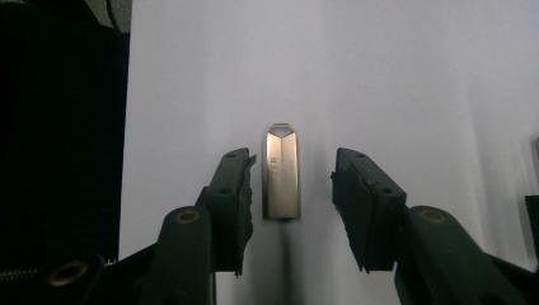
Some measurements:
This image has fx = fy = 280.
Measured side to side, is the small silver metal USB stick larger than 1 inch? no
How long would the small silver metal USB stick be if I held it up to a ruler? Taking its longest dimension, the small silver metal USB stick measures about 1.5 inches.
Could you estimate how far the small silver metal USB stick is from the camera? The small silver metal USB stick appears at a camera distance of 4.4 inches.
